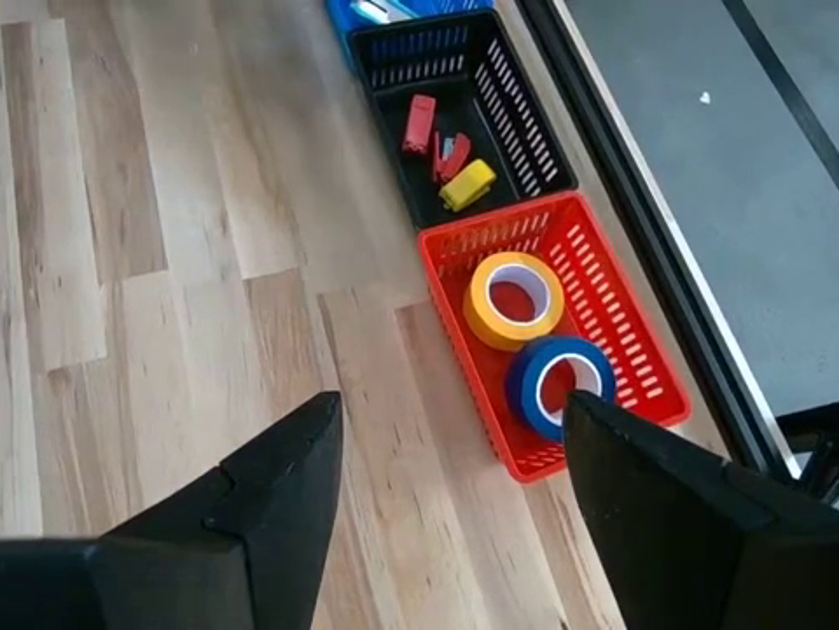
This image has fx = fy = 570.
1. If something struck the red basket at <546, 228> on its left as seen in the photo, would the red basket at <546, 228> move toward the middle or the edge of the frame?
The edge
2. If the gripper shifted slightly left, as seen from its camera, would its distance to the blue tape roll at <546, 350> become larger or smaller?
Larger
